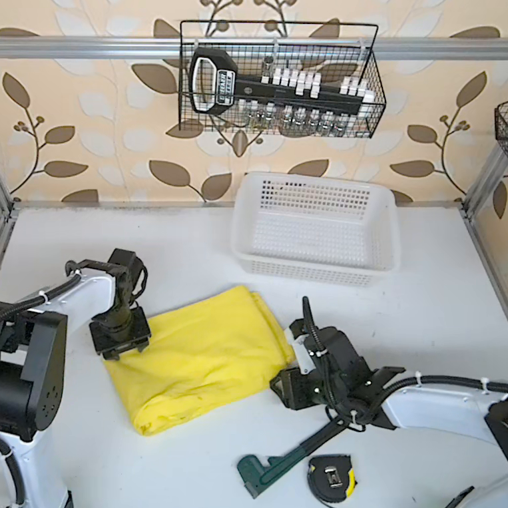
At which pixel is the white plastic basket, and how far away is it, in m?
(301, 226), 1.183 m
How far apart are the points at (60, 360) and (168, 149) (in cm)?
70.0
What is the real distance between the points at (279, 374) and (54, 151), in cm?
71.9
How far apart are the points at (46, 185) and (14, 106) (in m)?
0.22
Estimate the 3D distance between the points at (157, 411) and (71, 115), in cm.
65.3
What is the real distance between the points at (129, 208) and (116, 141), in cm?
18.2
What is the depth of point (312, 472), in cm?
81.2
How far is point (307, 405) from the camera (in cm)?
82.7
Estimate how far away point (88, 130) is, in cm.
109.8
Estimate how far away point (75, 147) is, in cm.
113.0
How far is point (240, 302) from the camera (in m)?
0.99
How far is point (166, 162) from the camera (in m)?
1.18
